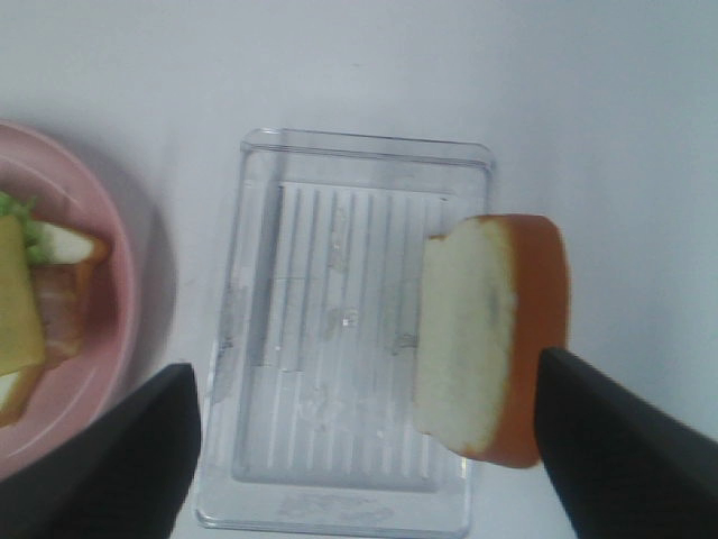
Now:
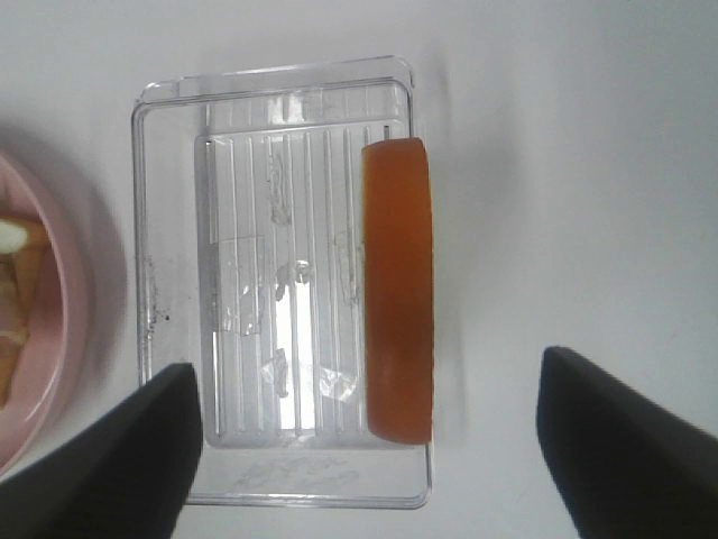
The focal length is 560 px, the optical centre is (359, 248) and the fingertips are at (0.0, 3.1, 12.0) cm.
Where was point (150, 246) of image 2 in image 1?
[233, 274]
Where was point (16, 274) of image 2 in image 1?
[76, 285]
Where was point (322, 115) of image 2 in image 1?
[395, 181]
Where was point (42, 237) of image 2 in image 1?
[103, 252]
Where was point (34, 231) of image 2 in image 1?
[98, 246]
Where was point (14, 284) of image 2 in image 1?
[74, 295]
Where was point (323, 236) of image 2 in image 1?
[376, 287]
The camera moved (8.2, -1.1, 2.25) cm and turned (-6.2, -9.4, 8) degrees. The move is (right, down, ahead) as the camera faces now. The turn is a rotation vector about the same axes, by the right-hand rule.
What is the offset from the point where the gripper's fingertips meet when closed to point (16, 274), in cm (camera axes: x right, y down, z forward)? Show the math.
Match in image 1: (76, 285)
Lens distortion: small
Corrected for the turn = (76, 285) rotated by (6.2, 9.4, -8) degrees = (187, 254)
Parallax in x = 187 - 16 = 171 px
Pixels from centre = 187 - 359 = -172 px
Depth = (focal length * move right - pixels from centre * move ahead) / parallax = (560 * 8.2 - (-172) * 2.25) / 171 = (4592 - (-387)) / 171 = 4979 / 171 = 29.1 cm
Right of the camera ~ -17.6 cm
Down from the camera ~ 1.3 cm
From the fingertips = (right, down, depth) - fingertips = (-17.6, 1.3, 29.1) - (0.0, 3.1, 12.0) = (-17.6, -1.8, 17.1) cm
Would the fingertips close on that exact spot? no
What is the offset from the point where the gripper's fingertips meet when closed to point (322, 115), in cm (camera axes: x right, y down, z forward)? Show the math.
Match in image 1: (395, 181)
Lens distortion: small
Corrected for the turn = (395, 181) rotated by (6.2, 9.4, -8) degrees = (476, 105)
Parallax in x = 476 - 322 = 154 px
Pixels from centre = 476 - 359 = 117 px
Depth = (focal length * move right - pixels from centre * move ahead) / parallax = (560 * 8.2 - 117 * 2.25) / 154 = (4592 - 263.25) / 154 = 4328.75 / 154 = 28.1 cm
Right of the camera = (x - centre x) * depth / focal length = (322 - 359) * 28.1 / 560 = -1.9 cm
Down from the camera = (y - centre y) * depth / focal length = (115 - 248) * 28.1 / 560 = -6.7 cm
From the fingertips = (right, down, depth) - fingertips = (-1.9, -6.7, 28.1) - (0.0, 3.1, 12.0) = (-1.9, -9.8, 16.1) cm
Would the fingertips close on that exact spot? no
